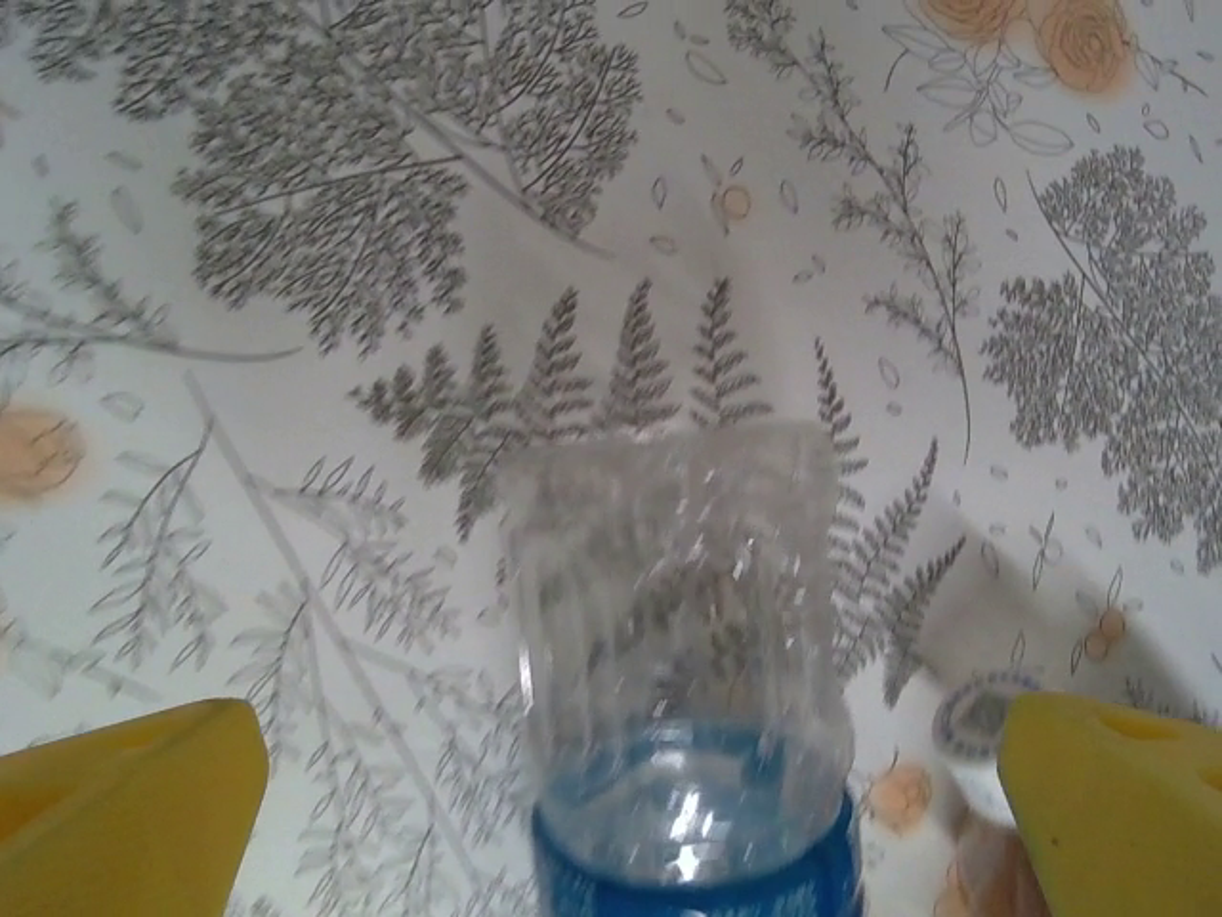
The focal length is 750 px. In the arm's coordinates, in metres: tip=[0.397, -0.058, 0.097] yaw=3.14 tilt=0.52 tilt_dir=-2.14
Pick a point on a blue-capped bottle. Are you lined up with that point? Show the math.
Blue-capped bottle: at (690, 734)
Spot straight below the gripper: (527, 603)
Offset right in the picture ~ 0.022 m
Offset up in the picture ~ -0.017 m
Picture right, in the arm's axes = (cos(yaw), sin(yaw)) = (cos(3.14), sin(3.14)) = (-1.000, 0.002)
Picture up, in the arm's axes = (-sin(yaw), cos(yaw)) = (-0.002, -1.000)
Move = offset right * picture right + offset up * picture up = 0.022 * (-1.000, 0.002) + (-0.017) * (-0.002, -1.000) = (-0.022, 0.017) m
Goal = tip + move = (0.397, -0.058) + (-0.022, 0.017) = (0.375, -0.041) m
Length of the move = sqrt((-0.022)**2 + 0.017**2) = 0.028 m
Lined up (within 0.02 m)? 0.028 >= 0.02, so no
